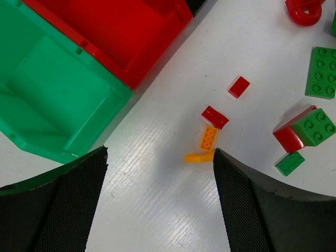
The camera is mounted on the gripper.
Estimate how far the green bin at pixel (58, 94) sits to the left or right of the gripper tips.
left 6.0 inches
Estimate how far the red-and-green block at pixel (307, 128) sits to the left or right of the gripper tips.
right 6.3 inches
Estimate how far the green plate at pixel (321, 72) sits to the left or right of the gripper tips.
right 7.8 inches
